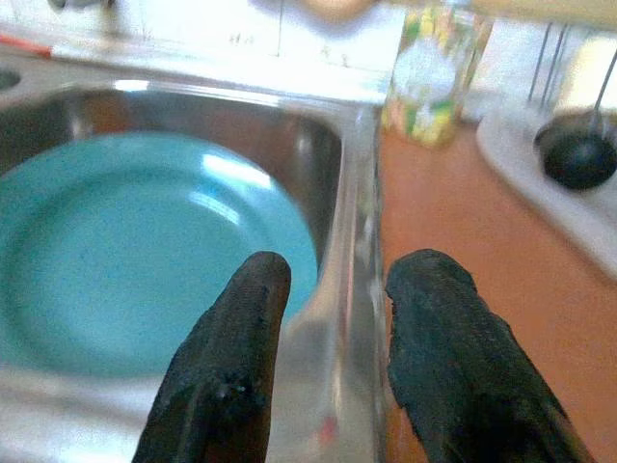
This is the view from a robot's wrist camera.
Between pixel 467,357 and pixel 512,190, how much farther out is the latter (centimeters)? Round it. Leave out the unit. 28
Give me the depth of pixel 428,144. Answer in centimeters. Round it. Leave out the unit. 41
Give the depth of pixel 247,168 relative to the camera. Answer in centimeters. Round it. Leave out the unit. 35
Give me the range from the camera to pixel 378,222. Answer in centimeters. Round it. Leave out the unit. 28
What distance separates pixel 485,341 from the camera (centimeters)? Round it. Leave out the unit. 7
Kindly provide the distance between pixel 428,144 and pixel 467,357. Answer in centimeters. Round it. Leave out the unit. 37
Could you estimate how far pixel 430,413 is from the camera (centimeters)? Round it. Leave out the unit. 7
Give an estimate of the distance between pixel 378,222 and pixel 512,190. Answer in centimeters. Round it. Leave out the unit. 15
